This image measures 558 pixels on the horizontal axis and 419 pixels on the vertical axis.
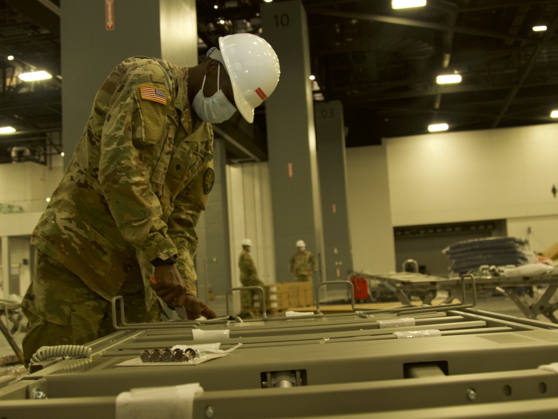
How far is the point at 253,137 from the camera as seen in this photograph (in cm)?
2117

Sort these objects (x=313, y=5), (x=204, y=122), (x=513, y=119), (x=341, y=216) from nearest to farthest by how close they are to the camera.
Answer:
(x=204, y=122) → (x=313, y=5) → (x=341, y=216) → (x=513, y=119)

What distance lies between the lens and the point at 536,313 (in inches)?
277

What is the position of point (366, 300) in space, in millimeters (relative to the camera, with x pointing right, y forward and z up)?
(2161, 13963, -2238)

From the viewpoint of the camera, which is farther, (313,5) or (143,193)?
(313,5)

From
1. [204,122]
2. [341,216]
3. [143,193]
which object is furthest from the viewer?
[341,216]

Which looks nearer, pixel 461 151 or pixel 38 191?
pixel 38 191

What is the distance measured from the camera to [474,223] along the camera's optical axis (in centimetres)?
2332

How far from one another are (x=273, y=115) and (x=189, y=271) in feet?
32.3

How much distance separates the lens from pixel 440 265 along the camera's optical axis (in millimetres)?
23544

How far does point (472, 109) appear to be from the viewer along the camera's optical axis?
2263 cm

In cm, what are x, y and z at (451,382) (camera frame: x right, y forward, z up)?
(30, 99, -30)

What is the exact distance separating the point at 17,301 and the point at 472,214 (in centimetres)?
1805

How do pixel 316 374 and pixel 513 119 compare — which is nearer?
pixel 316 374

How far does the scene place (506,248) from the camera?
13.0 metres

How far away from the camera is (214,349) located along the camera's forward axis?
142 cm

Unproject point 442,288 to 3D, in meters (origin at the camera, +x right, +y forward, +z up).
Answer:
(2.09, 7.26, -1.01)

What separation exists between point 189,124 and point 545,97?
21424 mm

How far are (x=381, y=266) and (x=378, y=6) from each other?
36.8ft

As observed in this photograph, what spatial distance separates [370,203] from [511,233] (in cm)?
554

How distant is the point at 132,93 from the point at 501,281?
5.85 meters

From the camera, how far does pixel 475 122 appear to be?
23.8 meters

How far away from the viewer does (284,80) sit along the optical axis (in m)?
12.0
